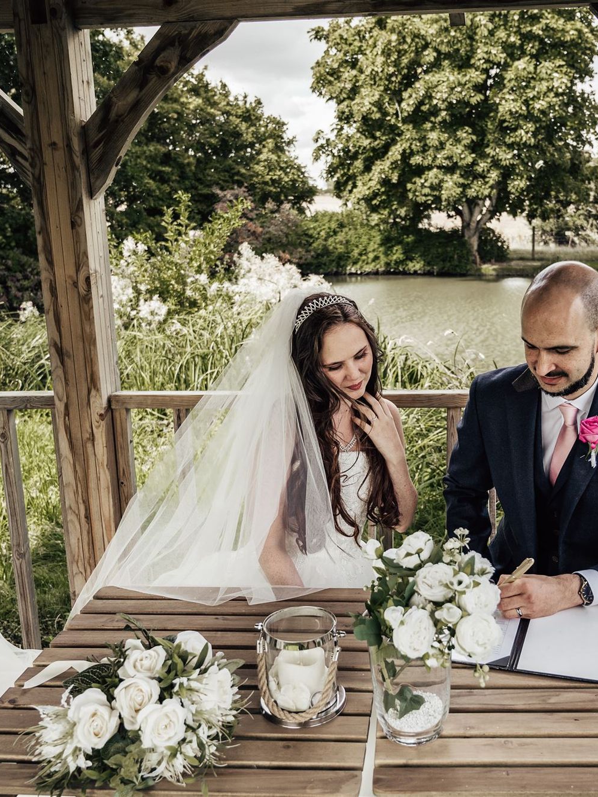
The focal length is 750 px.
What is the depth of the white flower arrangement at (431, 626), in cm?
111.1
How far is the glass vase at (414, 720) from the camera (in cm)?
116.4
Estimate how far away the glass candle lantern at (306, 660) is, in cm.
121.2
